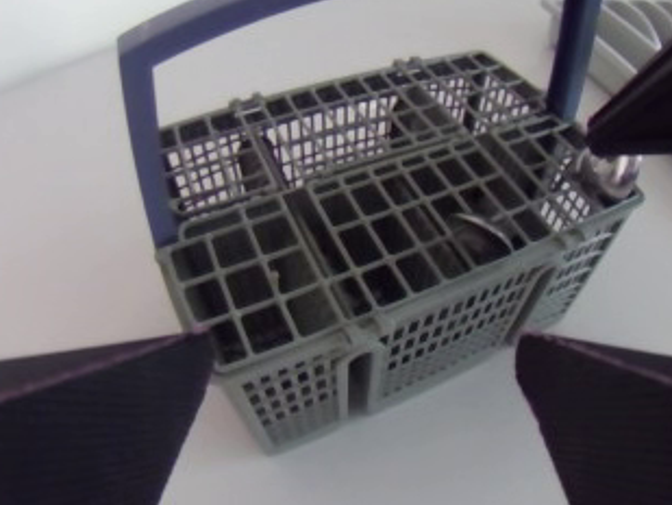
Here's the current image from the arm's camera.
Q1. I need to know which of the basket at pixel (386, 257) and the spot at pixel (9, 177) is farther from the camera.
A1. the spot at pixel (9, 177)

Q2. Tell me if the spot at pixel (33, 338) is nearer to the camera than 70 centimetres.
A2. yes

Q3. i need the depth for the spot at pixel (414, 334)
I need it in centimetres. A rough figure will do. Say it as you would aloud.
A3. twenty centimetres

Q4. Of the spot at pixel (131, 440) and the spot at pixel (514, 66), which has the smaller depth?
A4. the spot at pixel (131, 440)

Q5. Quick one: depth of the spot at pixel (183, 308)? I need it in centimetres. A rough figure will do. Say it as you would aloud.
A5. seventeen centimetres

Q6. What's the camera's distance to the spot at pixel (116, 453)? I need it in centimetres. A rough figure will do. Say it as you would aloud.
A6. seven centimetres

